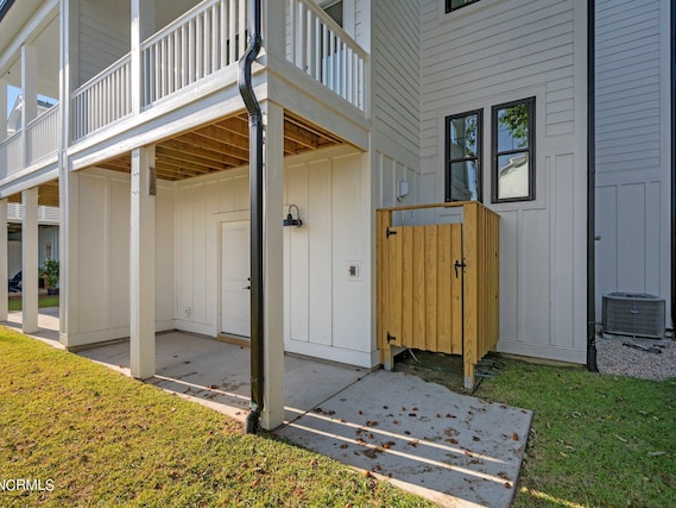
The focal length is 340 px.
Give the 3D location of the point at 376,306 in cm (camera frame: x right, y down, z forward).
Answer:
(51, 71, 467)

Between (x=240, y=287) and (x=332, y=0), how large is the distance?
16.6 ft

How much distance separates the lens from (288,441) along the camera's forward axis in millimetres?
2808

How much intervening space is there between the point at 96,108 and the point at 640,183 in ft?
30.2

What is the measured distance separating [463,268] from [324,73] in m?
2.79

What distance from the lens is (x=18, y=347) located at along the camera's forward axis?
17.4ft

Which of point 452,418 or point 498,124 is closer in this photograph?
point 452,418

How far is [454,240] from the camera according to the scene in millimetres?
4127

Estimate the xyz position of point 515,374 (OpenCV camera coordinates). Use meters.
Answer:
(2.30, 1.56, 4.53)

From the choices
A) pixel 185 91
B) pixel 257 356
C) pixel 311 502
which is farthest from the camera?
pixel 185 91

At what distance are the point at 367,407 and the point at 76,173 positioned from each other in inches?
225

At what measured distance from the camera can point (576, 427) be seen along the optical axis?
3.13m

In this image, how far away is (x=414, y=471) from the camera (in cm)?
248

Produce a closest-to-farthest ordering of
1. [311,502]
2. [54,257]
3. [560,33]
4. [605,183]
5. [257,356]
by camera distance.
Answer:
[311,502] → [257,356] → [560,33] → [605,183] → [54,257]

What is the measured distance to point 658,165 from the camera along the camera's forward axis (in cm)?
616

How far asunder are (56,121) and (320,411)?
6784 millimetres

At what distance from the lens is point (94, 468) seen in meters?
2.41

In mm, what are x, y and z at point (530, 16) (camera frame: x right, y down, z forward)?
(2812, -3478, 5102)

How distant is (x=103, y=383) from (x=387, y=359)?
138 inches

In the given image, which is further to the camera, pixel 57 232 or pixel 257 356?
pixel 57 232

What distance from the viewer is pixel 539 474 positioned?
2.50 meters

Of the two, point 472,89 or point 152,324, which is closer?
point 152,324

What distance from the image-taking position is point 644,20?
6.35 meters
